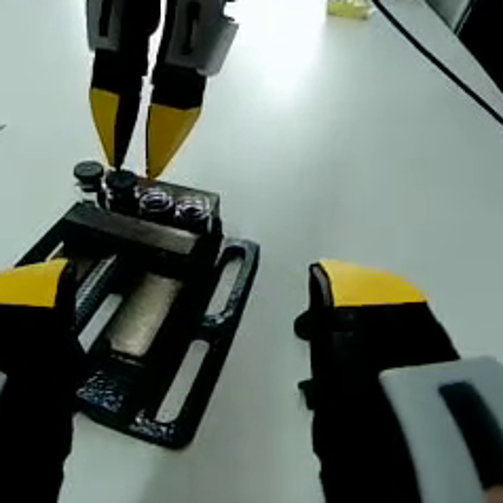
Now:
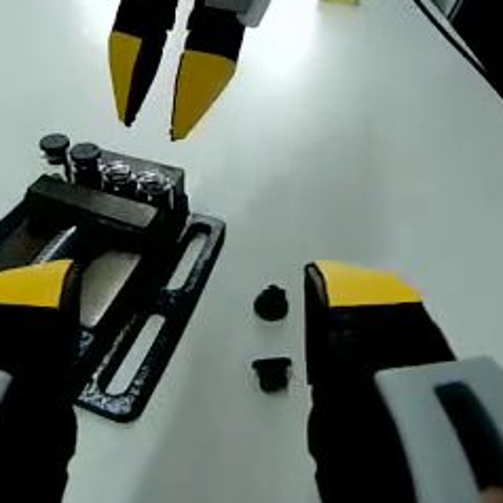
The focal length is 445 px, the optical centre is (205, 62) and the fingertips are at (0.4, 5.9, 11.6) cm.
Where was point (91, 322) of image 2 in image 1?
[134, 349]
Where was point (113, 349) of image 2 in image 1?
[160, 377]
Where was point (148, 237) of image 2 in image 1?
[188, 263]
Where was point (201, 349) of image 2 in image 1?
[245, 372]
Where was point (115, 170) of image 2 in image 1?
[152, 197]
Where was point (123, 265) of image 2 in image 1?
[165, 291]
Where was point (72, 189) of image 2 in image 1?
[108, 216]
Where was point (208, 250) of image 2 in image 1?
[244, 273]
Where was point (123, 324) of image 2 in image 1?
[168, 351]
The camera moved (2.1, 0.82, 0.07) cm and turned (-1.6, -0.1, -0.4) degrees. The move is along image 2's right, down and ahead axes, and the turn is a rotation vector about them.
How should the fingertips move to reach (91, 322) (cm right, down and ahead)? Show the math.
In image 1: (134, 349)
Lens distortion: too large to triangulate
Depth: about 17.5 cm
Right of the camera: about -5.2 cm
Down from the camera: about 12.0 cm
Offset = (right, down, depth) - fingertips = (-5.2, 12.0, 17.5) - (0.4, 5.9, 11.6) = (-5.6, 6.1, 5.9) cm
Would the fingertips close on that exact spot? no
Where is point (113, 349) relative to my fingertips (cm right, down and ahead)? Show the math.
In image 1: (160, 377)
Lens distortion: too large to triangulate
Depth: about 17.9 cm
Right of the camera: about -4.5 cm
Down from the camera: about 13.9 cm
Offset = (right, down, depth) - fingertips = (-4.5, 13.9, 17.9) - (0.4, 5.9, 11.6) = (-4.9, 8.0, 6.3) cm
Would the fingertips close on that exact spot? no
